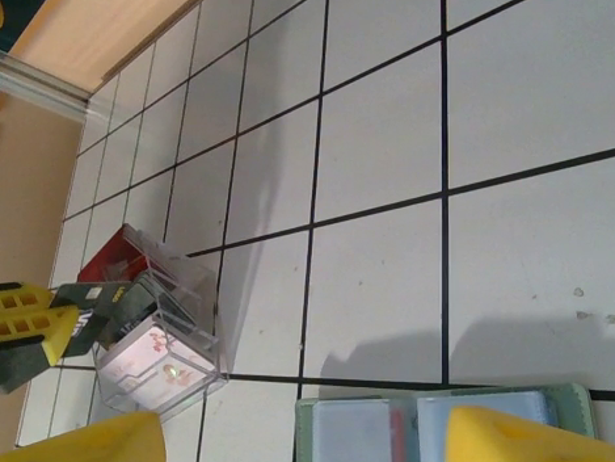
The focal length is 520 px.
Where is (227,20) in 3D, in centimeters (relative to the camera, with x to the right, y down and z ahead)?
(-8.0, -20.9, 51.6)

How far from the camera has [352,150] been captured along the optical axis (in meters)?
0.34

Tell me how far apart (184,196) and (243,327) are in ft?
0.55

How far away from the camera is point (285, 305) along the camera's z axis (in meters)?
0.34

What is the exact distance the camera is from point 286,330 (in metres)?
0.34

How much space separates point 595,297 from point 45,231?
766 mm

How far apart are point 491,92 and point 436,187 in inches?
2.21

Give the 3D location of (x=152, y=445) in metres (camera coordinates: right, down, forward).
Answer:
(-0.026, 0.036, 0.086)

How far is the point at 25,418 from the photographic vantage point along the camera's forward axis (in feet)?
2.07

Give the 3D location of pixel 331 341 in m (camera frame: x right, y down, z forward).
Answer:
(0.014, 0.066, 0.308)

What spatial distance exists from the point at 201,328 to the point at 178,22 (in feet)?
1.29

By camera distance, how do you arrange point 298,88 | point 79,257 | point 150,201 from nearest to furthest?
point 298,88 < point 150,201 < point 79,257

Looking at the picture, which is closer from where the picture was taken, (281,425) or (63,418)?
(281,425)

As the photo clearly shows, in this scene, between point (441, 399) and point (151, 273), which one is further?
point (151, 273)

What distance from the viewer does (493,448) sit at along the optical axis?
72mm

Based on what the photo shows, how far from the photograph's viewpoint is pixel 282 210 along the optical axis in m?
0.37

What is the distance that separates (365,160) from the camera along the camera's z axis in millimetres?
328

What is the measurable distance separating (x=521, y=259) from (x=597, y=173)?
0.05 meters

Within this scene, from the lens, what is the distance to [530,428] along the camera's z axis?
0.258 feet

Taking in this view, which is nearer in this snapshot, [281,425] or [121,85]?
[281,425]

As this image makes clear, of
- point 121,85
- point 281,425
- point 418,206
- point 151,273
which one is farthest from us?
point 121,85

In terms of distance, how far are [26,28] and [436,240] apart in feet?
2.24

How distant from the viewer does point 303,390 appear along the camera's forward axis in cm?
31.3
